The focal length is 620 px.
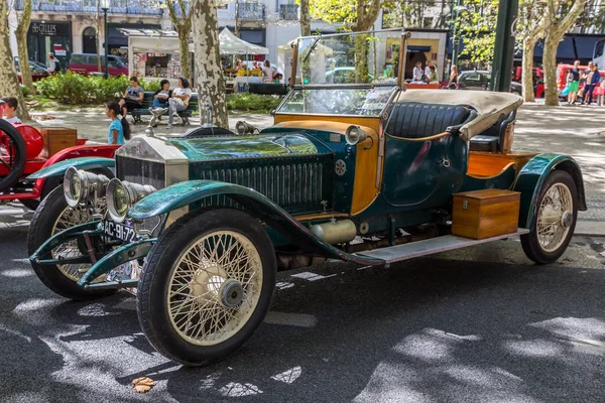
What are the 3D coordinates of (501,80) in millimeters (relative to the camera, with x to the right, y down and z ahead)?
(2390, -1458, 7488)

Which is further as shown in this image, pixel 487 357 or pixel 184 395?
pixel 487 357

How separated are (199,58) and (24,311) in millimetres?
6066

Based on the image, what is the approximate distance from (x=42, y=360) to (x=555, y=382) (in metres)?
2.89

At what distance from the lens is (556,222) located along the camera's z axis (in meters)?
5.86

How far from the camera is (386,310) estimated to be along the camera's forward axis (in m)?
4.54

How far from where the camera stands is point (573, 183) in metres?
5.96

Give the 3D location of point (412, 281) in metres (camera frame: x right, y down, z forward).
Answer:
(0.94, 0.68, 5.29)

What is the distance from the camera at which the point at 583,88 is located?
90.8 ft

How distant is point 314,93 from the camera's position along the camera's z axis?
5.39 meters

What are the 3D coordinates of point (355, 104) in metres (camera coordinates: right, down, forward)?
(0.43, -0.78, 5.02)

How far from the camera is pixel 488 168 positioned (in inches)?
240

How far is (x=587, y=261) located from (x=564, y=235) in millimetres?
378

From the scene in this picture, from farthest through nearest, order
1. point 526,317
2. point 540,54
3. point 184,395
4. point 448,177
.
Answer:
point 540,54 > point 448,177 > point 526,317 > point 184,395

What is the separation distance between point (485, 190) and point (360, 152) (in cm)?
152

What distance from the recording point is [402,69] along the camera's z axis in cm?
484

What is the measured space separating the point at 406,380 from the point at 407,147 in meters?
2.06

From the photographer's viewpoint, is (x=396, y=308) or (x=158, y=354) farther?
(x=396, y=308)

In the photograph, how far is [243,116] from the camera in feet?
61.5

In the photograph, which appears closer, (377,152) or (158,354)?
(158,354)

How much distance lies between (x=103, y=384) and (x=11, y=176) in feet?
11.8

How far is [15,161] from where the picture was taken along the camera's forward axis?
20.3 feet

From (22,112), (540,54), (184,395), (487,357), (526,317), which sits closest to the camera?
(184,395)
